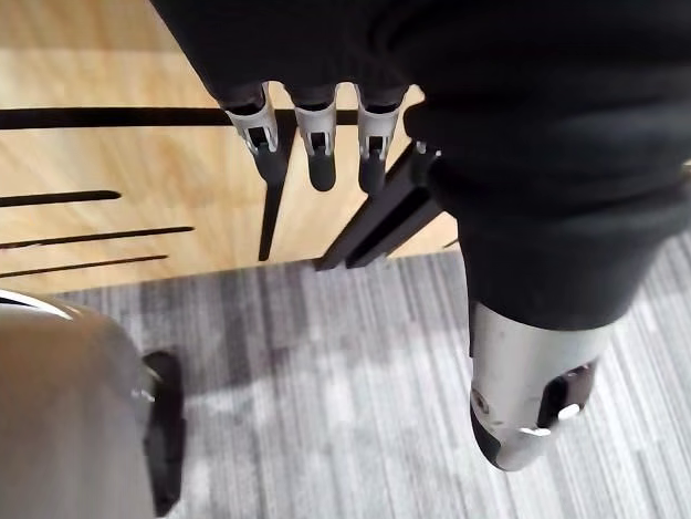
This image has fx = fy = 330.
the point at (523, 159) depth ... 5.9 centimeters
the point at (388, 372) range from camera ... 69.2 centimeters
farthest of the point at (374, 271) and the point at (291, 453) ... the point at (374, 271)
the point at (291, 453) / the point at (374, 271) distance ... 39.3 centimeters
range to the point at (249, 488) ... 57.8 centimeters
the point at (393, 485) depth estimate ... 63.5 centimeters
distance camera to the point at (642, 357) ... 86.0 centimeters
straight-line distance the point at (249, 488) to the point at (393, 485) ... 27.0 centimeters
